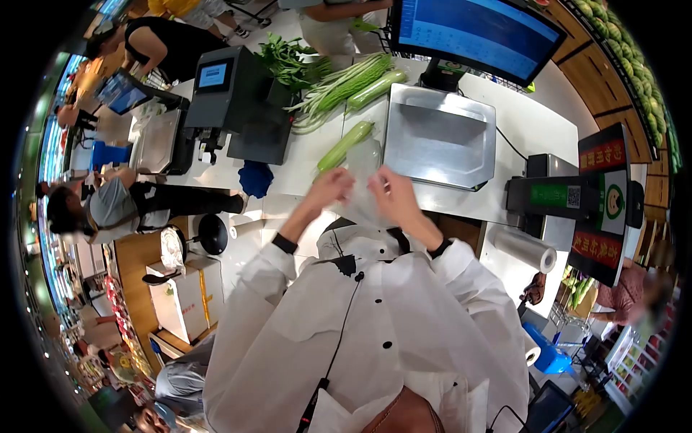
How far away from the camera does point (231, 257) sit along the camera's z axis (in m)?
1.685

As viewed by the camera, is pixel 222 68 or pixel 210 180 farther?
pixel 210 180

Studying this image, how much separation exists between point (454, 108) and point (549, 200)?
42.4 centimetres

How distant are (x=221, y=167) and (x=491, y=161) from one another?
1045mm

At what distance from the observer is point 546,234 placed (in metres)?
0.572

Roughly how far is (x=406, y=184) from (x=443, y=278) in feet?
0.639

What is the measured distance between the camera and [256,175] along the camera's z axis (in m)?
0.776

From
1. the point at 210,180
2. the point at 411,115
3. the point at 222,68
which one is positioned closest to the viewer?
the point at 222,68

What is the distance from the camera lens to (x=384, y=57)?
639 mm

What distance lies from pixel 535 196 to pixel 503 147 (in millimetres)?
255

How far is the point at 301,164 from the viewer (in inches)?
30.15

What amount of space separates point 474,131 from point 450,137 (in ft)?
0.302

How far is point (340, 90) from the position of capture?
2.198 ft

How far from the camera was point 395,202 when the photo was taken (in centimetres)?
39.3

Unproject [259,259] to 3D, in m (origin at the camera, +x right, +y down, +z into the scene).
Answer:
(-0.172, 0.069, 0.393)

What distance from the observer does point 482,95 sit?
0.669m

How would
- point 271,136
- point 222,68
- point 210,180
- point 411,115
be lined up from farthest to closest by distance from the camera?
point 210,180
point 271,136
point 411,115
point 222,68

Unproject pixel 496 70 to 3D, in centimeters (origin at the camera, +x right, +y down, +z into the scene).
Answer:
(38.3, -39.8, 37.8)

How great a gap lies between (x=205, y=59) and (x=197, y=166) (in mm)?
605

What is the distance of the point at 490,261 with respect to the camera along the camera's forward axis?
30.26 inches

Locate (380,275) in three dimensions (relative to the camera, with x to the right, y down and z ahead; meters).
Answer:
(0.061, 0.105, 0.430)

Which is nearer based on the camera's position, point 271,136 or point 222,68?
point 222,68
